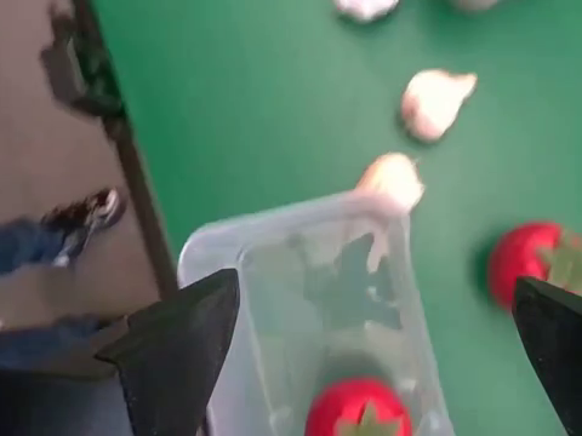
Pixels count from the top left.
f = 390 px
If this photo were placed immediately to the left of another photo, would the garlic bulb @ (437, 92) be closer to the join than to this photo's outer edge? Yes.
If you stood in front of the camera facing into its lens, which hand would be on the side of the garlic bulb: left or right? Left.
